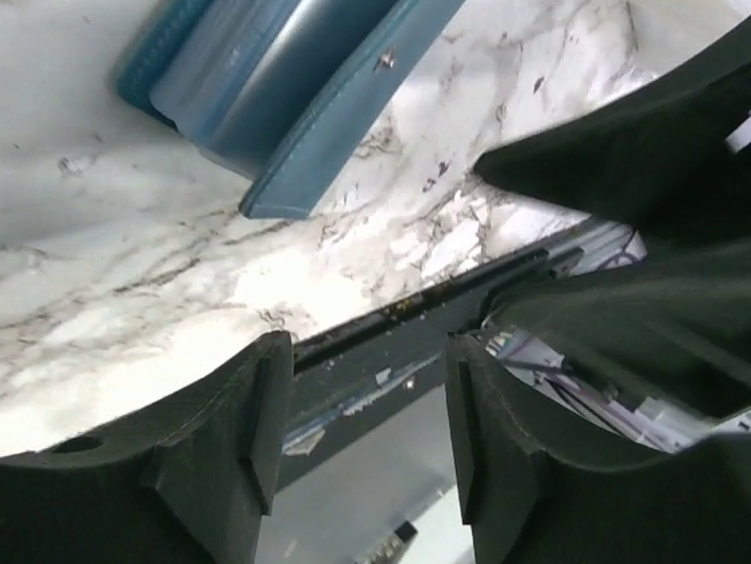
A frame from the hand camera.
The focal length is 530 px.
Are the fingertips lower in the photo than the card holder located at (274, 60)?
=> Yep.
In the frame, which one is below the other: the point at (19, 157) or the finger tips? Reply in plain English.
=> In the frame, the finger tips are below the point at (19, 157).
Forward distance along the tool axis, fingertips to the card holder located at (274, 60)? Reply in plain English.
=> The remaining forward travel before the fingers are even with the card holder located at (274, 60) is 1.6 in.
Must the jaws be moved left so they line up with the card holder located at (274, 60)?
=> Yep
